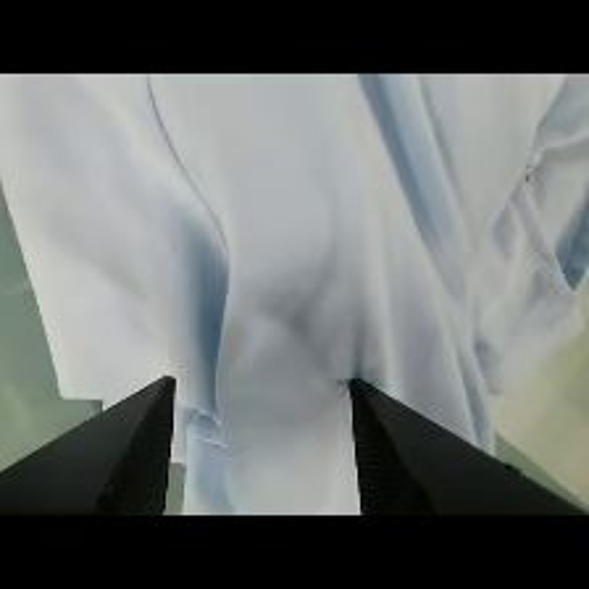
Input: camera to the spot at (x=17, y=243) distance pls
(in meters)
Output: Looks like 0.229 meters.
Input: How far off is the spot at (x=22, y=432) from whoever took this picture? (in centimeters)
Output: I'd estimate 25.1 centimeters.
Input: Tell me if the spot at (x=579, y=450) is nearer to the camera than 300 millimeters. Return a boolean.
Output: False
